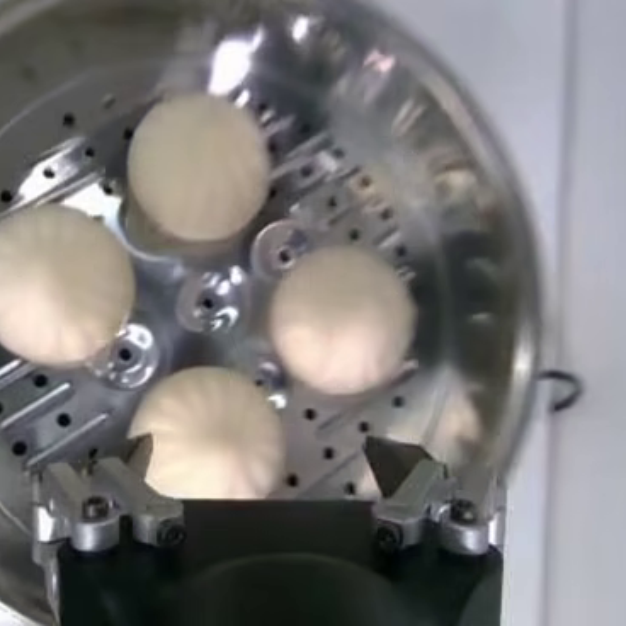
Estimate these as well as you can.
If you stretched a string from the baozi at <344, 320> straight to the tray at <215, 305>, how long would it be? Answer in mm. 72 mm
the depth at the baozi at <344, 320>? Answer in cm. 27.0 cm
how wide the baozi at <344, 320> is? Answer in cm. 7.3 cm
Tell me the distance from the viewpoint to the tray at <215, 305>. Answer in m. 0.305 m
